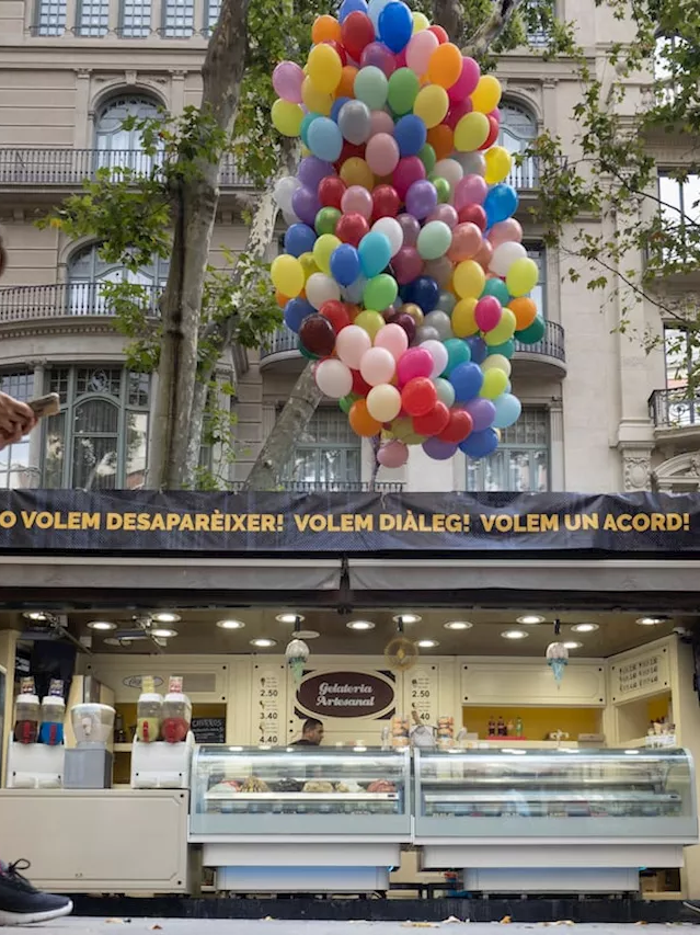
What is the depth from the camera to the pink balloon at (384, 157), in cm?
1100.0
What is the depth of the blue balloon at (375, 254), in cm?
1082.8
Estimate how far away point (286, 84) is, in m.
11.789
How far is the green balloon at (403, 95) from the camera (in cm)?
1095.3
